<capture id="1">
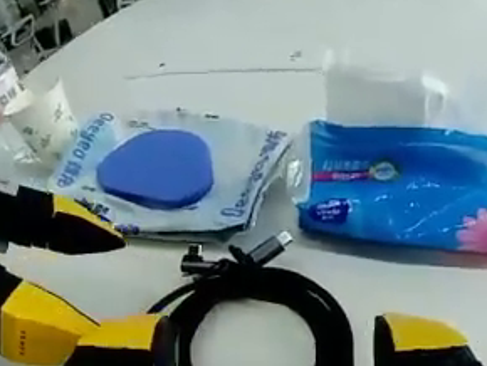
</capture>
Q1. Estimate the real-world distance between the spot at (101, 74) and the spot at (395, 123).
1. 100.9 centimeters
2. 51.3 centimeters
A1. 2. 51.3 centimeters

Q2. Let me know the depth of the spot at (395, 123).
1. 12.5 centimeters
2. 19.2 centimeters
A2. 2. 19.2 centimeters

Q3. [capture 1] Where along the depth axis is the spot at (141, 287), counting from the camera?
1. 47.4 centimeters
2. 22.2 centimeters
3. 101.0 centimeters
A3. 2. 22.2 centimeters

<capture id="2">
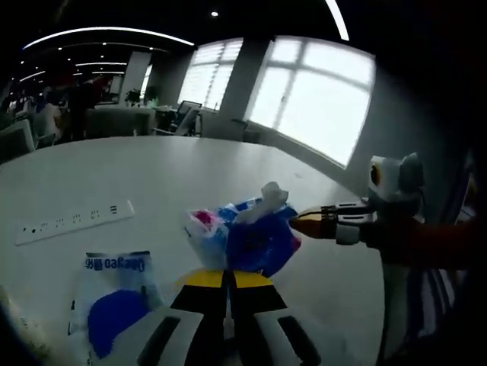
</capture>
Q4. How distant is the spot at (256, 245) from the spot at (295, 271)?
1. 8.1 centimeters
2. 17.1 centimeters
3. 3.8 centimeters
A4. 2. 17.1 centimeters

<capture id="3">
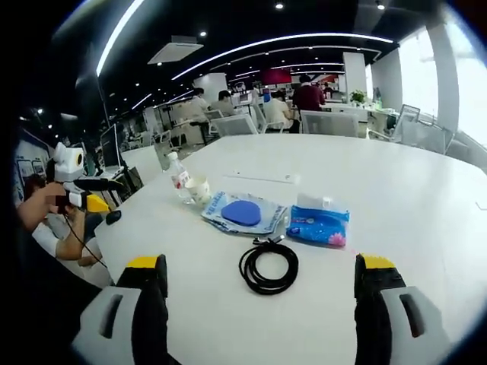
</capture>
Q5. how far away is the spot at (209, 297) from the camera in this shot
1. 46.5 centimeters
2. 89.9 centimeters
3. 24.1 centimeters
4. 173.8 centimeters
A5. 3. 24.1 centimeters

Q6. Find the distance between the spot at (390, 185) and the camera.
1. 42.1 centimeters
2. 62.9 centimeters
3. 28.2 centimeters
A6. 1. 42.1 centimeters

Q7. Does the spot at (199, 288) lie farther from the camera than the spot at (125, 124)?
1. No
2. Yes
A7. 1. No

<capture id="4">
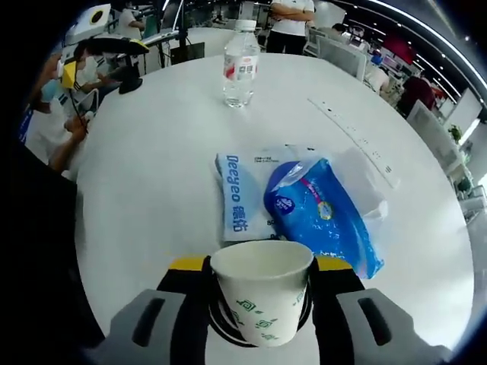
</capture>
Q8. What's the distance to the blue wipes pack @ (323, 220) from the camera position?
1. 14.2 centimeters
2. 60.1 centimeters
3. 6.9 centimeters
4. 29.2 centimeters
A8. 1. 14.2 centimeters

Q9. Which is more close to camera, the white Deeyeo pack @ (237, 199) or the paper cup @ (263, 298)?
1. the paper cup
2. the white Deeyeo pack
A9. 1. the paper cup

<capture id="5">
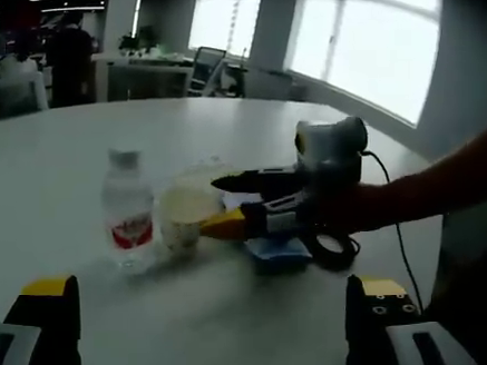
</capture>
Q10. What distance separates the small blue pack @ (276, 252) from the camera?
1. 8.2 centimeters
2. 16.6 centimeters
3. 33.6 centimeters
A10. 3. 33.6 centimeters

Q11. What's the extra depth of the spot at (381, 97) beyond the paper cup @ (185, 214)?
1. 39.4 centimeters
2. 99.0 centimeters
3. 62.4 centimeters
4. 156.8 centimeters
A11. 4. 156.8 centimeters

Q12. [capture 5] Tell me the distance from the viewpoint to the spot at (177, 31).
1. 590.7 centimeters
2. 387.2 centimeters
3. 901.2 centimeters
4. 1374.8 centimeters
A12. 2. 387.2 centimeters

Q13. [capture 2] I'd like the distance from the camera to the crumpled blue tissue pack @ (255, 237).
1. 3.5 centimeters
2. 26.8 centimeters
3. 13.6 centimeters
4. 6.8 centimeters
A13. 3. 13.6 centimeters

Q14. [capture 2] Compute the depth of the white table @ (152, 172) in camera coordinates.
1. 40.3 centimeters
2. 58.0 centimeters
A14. 1. 40.3 centimeters

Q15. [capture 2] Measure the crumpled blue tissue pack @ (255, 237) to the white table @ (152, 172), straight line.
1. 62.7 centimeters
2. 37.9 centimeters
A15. 2. 37.9 centimeters

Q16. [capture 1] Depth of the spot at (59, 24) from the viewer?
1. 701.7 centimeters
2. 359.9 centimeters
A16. 2. 359.9 centimeters

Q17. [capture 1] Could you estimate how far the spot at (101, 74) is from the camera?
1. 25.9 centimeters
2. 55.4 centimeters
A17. 2. 55.4 centimeters

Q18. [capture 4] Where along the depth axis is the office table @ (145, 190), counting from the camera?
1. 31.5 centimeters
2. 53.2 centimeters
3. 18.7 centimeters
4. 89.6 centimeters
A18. 3. 18.7 centimeters

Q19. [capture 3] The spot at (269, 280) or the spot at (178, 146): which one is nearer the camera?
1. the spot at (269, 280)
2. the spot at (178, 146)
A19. 1. the spot at (269, 280)

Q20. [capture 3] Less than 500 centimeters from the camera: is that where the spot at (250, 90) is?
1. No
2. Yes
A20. 2. Yes

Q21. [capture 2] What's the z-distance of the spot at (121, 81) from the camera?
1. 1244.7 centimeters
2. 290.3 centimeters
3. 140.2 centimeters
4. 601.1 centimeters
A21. 2. 290.3 centimeters

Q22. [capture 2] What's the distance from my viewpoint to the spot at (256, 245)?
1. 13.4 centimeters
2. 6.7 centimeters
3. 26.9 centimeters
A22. 1. 13.4 centimeters

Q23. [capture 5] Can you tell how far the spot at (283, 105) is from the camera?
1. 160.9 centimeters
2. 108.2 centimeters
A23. 2. 108.2 centimeters

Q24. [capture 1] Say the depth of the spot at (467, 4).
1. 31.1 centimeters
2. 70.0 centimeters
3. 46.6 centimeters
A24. 3. 46.6 centimeters

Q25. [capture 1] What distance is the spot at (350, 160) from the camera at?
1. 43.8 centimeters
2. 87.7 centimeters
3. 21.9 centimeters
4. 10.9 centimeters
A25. 3. 21.9 centimeters

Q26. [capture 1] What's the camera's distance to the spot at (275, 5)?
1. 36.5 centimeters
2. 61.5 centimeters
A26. 2. 61.5 centimeters

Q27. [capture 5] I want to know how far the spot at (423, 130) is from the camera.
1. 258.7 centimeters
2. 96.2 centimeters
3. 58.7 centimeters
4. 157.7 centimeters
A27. 4. 157.7 centimeters

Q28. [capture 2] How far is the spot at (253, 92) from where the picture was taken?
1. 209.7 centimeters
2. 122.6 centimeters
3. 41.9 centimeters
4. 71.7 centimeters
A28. 1. 209.7 centimeters

